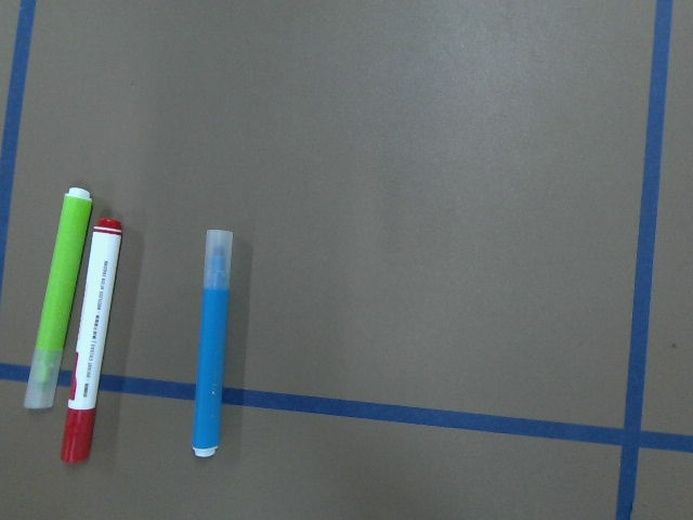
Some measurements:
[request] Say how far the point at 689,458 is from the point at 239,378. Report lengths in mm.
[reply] 272
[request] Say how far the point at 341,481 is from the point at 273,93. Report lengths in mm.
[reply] 241
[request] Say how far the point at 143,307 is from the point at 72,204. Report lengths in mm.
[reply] 76
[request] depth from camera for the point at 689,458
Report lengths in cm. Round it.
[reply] 29
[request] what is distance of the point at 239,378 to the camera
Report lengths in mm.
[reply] 304
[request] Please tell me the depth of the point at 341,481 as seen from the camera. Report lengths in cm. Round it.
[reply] 30
